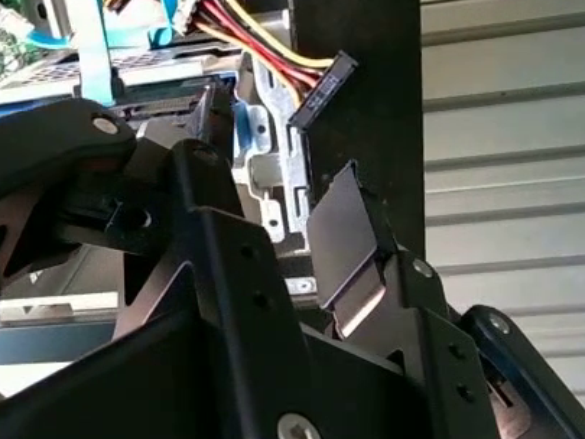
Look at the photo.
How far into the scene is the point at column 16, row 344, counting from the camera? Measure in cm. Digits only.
21.6
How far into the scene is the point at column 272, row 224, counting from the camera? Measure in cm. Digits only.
20.8
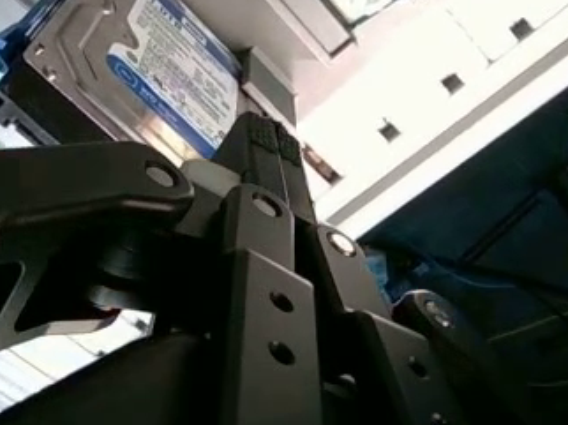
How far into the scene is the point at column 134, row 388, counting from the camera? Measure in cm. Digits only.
7.9
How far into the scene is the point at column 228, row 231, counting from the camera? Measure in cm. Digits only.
11.1
